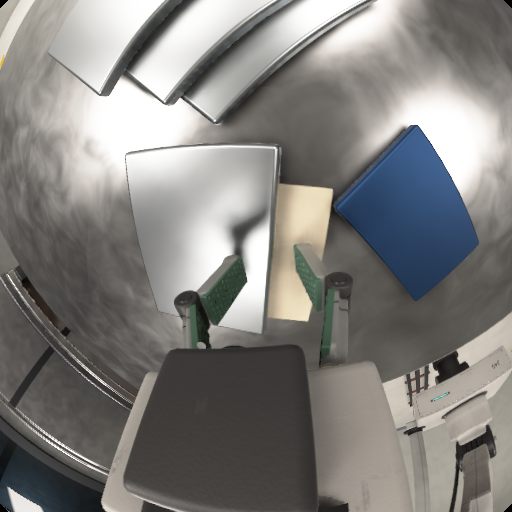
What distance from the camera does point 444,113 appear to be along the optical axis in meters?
0.09

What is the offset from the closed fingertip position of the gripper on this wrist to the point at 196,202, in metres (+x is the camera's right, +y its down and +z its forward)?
(-0.050, -0.047, -0.012)

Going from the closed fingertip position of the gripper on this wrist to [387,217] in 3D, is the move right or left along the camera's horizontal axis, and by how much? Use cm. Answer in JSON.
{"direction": "right", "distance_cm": 8.6}

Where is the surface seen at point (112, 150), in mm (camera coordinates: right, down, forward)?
(-129, -95, 147)

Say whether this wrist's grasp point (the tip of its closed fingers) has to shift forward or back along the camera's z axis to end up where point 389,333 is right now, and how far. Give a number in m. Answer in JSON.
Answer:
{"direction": "forward", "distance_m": 0.045}

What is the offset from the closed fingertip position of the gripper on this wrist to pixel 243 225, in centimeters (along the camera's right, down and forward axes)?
(-1.6, -3.1, -1.0)

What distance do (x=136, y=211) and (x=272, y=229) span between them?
0.376 feet

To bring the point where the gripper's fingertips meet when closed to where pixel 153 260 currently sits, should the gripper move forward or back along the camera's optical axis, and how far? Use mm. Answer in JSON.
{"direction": "forward", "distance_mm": 24}

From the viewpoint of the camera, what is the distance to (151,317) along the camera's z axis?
0.25 metres

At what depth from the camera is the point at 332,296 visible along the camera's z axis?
100 mm

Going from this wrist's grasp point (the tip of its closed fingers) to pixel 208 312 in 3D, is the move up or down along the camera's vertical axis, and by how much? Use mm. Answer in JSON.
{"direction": "down", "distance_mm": 25}

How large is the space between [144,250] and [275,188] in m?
0.13

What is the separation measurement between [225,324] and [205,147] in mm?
160

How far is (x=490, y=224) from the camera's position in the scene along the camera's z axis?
11.9cm

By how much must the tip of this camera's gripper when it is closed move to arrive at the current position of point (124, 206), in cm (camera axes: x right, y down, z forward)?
(-13.2, -5.6, 1.6)

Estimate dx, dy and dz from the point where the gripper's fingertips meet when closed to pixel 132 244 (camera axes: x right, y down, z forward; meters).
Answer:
(-0.134, -0.021, 0.036)

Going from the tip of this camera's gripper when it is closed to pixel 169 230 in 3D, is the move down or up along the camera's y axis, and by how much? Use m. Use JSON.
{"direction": "up", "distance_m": 0.030}

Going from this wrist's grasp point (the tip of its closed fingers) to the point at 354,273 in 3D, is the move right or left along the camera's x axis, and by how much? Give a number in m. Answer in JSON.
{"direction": "right", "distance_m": 0.078}

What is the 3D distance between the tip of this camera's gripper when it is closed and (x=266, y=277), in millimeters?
11

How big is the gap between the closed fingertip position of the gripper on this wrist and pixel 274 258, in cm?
1.9
